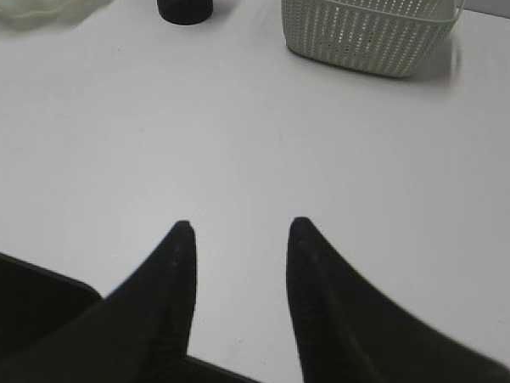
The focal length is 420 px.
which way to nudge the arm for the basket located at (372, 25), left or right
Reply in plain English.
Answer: To grasp the basket located at (372, 25), the jaws have to slide right.
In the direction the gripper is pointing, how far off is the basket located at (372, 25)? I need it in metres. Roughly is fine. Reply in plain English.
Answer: Looking down the gripper's axis, the fingertips are behind the basket located at (372, 25) by 0.38 metres.
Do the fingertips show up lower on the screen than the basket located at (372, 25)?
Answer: Yes.
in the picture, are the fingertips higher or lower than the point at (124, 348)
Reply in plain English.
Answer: The fingertips are higher in the picture.
